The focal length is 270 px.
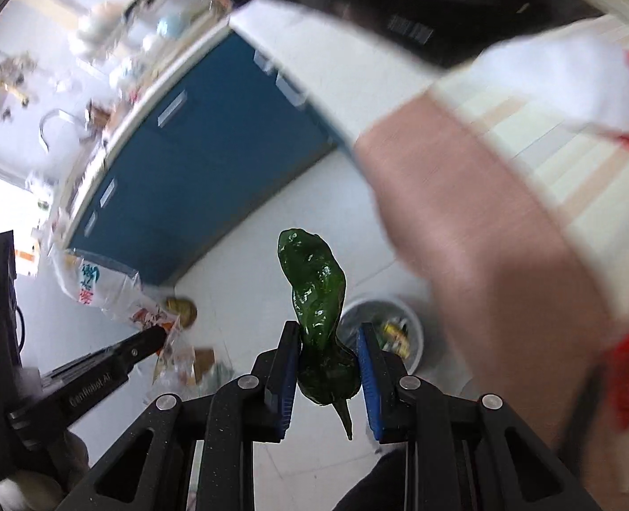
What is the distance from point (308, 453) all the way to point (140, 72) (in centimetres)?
148.7

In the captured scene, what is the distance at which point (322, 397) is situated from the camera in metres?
0.106

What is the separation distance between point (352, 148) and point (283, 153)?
3.103 feet

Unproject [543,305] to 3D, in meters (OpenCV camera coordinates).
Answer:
(0.124, 0.027, 0.108)

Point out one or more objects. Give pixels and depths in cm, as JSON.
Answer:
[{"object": "wrapper", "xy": [103, 287], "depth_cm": 18.3}, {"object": "pepper", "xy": [315, 295], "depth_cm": 11.6}, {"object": "bin", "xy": [413, 318], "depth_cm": 61.7}, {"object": "pinkish cloth", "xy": [477, 234], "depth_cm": 13.7}, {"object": "white counter", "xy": [330, 60], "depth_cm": 24.5}]

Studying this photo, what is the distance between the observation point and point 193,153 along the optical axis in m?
0.871

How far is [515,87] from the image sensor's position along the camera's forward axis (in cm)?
14.1

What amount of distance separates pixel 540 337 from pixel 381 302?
1.912 ft

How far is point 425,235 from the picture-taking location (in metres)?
0.154

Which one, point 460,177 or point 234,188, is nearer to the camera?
point 460,177

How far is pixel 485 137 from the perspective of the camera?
147mm

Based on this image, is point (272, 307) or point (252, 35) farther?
point (272, 307)

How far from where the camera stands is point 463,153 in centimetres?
15.2

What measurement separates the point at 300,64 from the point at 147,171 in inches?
32.09

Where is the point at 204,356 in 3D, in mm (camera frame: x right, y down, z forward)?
(-534, 481, 1182)

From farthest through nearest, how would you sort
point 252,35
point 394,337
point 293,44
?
1. point 394,337
2. point 252,35
3. point 293,44

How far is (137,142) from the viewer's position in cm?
71.3

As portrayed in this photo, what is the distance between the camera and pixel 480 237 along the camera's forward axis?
0.136m
